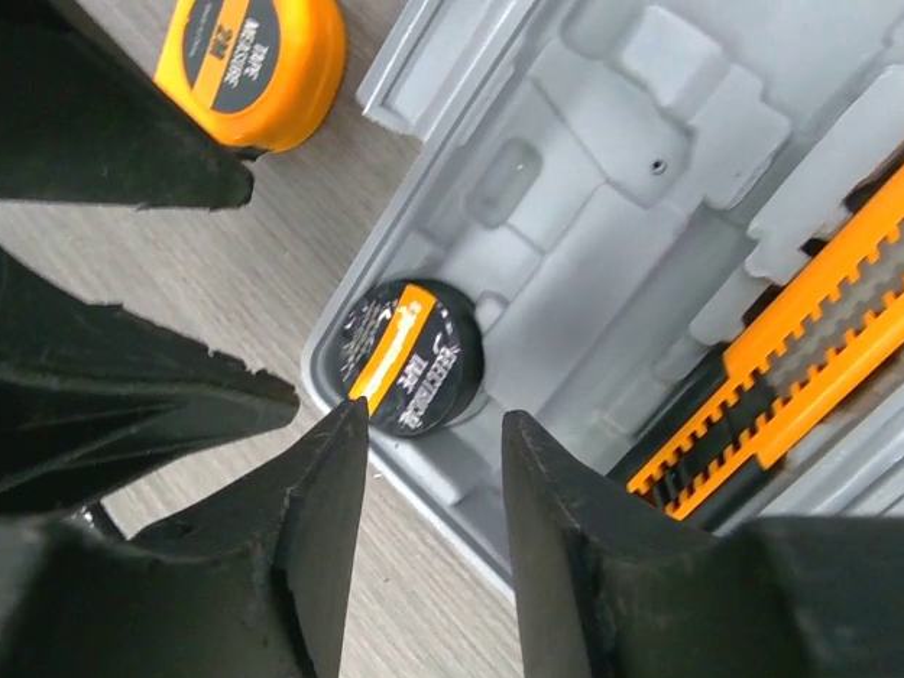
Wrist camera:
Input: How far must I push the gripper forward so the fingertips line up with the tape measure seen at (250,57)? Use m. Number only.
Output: 0.11
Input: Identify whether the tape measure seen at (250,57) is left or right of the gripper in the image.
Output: left
